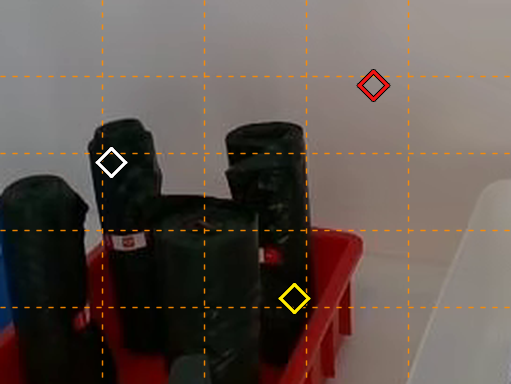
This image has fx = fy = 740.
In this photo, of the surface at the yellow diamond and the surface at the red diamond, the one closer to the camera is the surface at the yellow diamond.
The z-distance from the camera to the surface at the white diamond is 46cm.
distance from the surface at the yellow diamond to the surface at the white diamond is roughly 14cm
